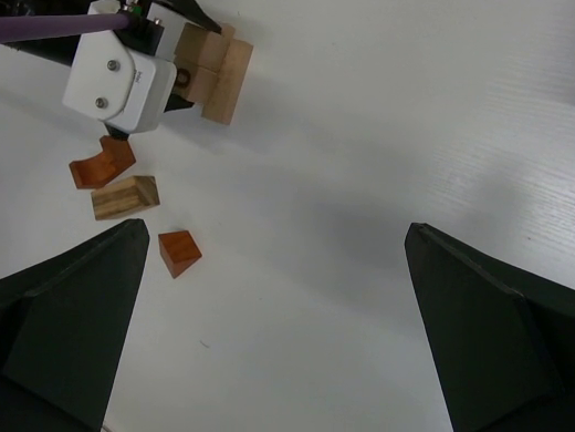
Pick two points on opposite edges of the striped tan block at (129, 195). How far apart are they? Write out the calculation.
Real size ≈ 6.5 cm
Edge pixels: (93, 207), (156, 187)
Size in pixels = sqrt((156 - 93)^2 + (207 - 187)^2) = 66 px
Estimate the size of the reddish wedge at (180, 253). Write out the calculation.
Real size ≈ 3.5 cm
Edge pixels: (170, 232), (187, 267)
Size in pixels = sqrt((187 - 170)^2 + (267 - 232)^2) = 39 px
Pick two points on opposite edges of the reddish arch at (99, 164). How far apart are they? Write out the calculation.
Real size ≈ 6.8 cm
Edge pixels: (75, 184), (128, 142)
Size in pixels = sqrt((128 - 75)^2 + (184 - 142)^2) = 68 px
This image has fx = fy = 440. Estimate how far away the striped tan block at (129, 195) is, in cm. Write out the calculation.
Distance from the camera = focal length * real size / size in pixels = 440 * 6.5 / 66 = 43.3 cm
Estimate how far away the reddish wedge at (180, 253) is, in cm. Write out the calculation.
Distance from the camera = focal length * real size / size in pixels = 440 * 3.5 / 39 = 39.5 cm
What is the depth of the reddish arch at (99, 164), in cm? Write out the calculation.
Distance from the camera = focal length * real size / size in pixels = 440 * 6.8 / 68 = 44.0 cm
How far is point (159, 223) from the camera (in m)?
0.427
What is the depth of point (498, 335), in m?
0.087
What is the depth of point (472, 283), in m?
0.098
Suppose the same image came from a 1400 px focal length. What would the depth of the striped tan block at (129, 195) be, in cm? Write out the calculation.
Distance from the camera = focal length * real size / size in pixels = 1400 * 6.5 / 66 = 137.9 cm
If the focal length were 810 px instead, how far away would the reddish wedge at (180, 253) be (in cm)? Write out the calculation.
Distance from the camera = focal length * real size / size in pixels = 810 * 3.5 / 39 = 72.7 cm
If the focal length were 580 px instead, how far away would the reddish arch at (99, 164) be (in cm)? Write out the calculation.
Distance from the camera = focal length * real size / size in pixels = 580 * 6.8 / 68 = 58.0 cm
